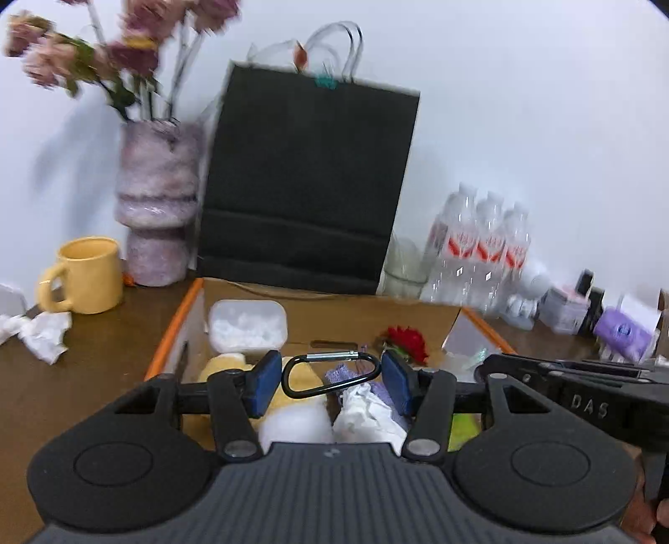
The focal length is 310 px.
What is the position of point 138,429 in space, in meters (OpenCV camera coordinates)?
(-0.046, 0.035, 0.057)

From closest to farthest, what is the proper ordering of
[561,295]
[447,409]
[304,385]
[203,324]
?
[447,409] < [304,385] < [203,324] < [561,295]

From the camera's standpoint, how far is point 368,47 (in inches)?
15.67

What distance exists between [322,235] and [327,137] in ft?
0.418

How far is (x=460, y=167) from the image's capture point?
490mm

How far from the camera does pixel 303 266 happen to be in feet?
1.375

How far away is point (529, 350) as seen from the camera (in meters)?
0.455

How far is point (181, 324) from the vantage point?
239mm

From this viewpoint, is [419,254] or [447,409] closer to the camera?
[447,409]

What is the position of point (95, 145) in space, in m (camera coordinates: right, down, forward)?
(-0.440, -0.251, 0.417)

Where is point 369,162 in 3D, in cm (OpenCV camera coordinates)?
(4.7, -14.8, 37.0)

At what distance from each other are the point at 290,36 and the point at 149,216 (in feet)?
1.148

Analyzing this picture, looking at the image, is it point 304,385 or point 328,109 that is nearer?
point 304,385

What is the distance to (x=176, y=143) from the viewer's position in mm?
343

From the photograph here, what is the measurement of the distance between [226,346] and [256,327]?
0.098 feet

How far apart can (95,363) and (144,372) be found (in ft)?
0.195

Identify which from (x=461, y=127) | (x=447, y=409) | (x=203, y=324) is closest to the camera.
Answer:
(x=447, y=409)

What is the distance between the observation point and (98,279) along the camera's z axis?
12.21 inches

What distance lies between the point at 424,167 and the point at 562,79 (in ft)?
1.345

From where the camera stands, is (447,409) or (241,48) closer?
(447,409)

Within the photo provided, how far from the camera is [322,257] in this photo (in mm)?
415

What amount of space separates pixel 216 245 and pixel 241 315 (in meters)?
0.179

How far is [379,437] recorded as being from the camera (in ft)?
0.659
